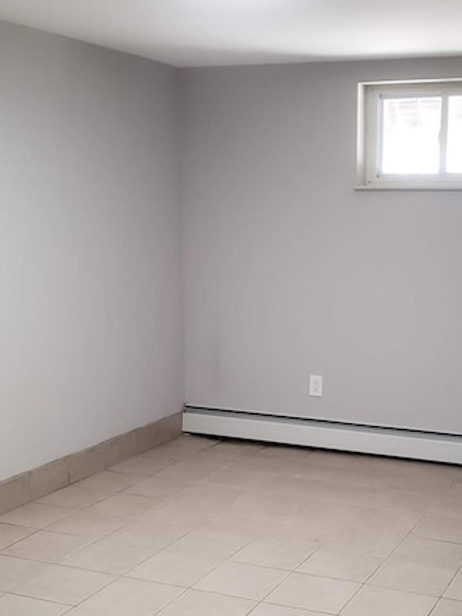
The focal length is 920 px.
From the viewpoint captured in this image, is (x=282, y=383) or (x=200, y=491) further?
(x=282, y=383)

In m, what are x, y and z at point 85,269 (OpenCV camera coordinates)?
(-0.72, -0.18, 4.72)

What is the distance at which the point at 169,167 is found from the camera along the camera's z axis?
5.38 meters

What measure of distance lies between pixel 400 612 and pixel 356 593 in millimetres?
215

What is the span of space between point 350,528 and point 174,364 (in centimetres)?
190

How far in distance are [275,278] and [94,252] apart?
1.07 m

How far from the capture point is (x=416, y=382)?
4.96 m

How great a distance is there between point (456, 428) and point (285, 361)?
1060mm

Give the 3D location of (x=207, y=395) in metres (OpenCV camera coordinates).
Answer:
(-0.14, 0.53, 5.56)

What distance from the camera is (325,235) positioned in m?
5.12

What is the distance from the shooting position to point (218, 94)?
5.34m

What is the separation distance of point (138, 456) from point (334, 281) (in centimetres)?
146

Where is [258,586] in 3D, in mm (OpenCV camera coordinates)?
(98, 1031, 3347)

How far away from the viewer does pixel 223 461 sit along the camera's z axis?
504cm

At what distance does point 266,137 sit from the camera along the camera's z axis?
17.2 ft

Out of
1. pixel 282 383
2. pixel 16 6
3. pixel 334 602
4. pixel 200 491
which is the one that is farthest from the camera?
pixel 282 383

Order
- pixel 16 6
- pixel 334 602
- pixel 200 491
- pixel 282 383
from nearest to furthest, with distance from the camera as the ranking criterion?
pixel 334 602 → pixel 16 6 → pixel 200 491 → pixel 282 383

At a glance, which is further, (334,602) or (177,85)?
(177,85)

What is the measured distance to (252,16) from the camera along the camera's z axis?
3.76 meters

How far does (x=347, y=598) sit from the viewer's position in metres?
3.23

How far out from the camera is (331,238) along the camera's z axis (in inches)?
201

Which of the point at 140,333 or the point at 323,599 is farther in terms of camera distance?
the point at 140,333

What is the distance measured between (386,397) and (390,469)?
43 cm
